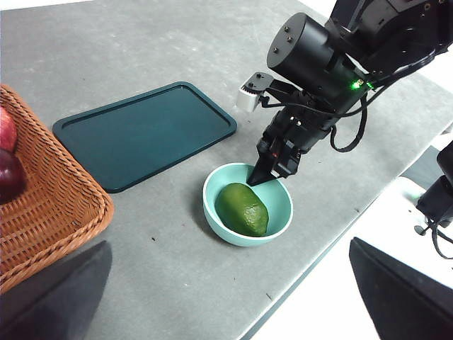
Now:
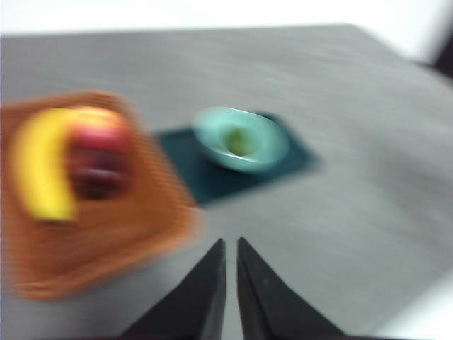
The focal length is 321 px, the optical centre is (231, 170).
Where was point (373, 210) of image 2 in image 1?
hidden
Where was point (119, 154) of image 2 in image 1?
[12, 148]
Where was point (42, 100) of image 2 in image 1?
out of view
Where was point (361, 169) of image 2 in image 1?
hidden
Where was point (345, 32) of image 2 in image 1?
out of view
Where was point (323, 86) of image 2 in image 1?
[231, 48]
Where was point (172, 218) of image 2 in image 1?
[86, 207]
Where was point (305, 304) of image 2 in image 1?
on the gripper
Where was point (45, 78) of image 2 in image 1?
out of view
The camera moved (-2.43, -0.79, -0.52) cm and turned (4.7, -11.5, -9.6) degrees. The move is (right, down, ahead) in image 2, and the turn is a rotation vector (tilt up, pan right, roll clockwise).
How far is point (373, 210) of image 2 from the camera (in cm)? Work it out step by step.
Match in image 1: hidden, so can't triangulate
Depth ≈ 52.7 cm
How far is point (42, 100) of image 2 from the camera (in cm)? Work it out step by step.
Match in image 1: out of view, so can't triangulate
Depth ≈ 47.2 cm
